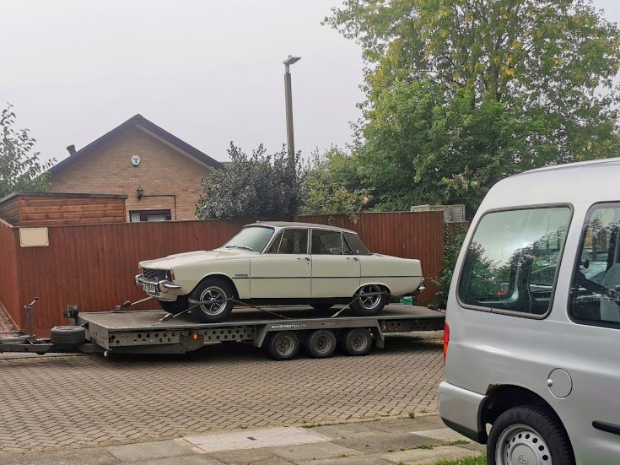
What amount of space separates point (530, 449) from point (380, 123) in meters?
17.9

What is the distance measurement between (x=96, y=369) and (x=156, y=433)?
157 inches

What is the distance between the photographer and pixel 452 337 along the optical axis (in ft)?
16.9

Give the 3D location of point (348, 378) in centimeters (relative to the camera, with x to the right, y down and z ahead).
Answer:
(54, 205, 1020)

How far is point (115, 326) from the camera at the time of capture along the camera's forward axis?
1062cm

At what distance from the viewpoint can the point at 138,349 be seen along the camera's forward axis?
10837 millimetres

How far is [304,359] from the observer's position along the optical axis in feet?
39.1

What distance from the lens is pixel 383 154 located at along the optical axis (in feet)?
69.3

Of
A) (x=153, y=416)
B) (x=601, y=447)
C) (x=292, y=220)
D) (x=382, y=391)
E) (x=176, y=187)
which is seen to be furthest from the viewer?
(x=176, y=187)

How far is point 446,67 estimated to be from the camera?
28.0 meters

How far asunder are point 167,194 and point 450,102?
31.7 feet

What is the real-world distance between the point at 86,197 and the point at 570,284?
12.3m

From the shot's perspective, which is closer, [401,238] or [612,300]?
[612,300]

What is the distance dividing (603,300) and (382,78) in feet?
82.5

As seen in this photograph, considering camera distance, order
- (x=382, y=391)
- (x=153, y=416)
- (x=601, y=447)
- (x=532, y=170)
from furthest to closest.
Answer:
1. (x=382, y=391)
2. (x=153, y=416)
3. (x=532, y=170)
4. (x=601, y=447)

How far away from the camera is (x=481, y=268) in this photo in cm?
505

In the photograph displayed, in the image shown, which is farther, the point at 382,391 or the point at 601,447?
the point at 382,391

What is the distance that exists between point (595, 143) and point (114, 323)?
75.4 ft

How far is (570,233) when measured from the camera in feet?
14.2

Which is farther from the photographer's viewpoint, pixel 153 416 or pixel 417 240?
pixel 417 240

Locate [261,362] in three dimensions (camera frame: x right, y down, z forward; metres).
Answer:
(-0.75, 2.04, 11.43)

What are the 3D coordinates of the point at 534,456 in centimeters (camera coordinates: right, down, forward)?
(136, 135, 437)

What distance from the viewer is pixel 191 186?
2467 cm
